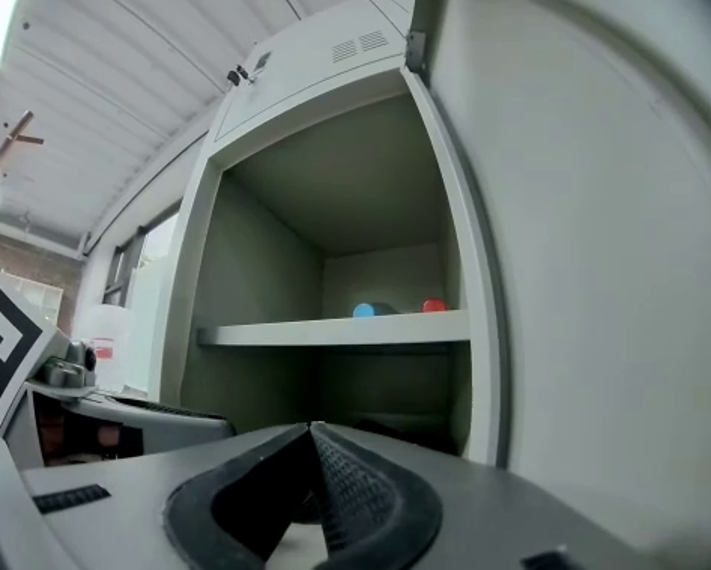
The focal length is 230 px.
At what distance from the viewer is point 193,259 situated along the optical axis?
0.21m

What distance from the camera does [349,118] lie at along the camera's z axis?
233 mm

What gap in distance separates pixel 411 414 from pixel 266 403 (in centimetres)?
30.5

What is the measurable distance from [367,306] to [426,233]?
27.8cm

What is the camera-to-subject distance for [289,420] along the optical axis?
0.37 meters

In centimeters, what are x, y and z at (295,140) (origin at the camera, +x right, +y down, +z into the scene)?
(-6.8, -18.3, 25.7)

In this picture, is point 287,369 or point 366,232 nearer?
point 287,369

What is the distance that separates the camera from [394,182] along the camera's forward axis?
349 mm

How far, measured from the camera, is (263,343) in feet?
0.64

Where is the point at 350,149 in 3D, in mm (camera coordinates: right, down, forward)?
(-1, -176, 280)

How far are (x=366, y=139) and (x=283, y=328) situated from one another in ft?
0.81

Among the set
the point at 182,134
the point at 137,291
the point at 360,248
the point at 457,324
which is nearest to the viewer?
the point at 457,324

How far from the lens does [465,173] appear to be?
0.12m

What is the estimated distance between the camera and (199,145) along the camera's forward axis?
1402 millimetres

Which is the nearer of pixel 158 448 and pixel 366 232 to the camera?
pixel 158 448

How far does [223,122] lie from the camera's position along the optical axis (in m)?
0.26

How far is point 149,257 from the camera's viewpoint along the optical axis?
1857 millimetres

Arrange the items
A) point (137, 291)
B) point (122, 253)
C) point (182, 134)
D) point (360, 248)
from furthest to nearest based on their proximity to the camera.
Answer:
point (122, 253) > point (137, 291) > point (182, 134) > point (360, 248)

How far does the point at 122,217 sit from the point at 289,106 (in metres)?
3.28

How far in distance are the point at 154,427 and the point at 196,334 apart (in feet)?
0.54

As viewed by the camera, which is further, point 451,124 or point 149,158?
point 149,158

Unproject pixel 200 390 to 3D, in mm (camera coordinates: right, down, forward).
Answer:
(-172, 118, 201)

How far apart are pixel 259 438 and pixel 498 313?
0.396ft
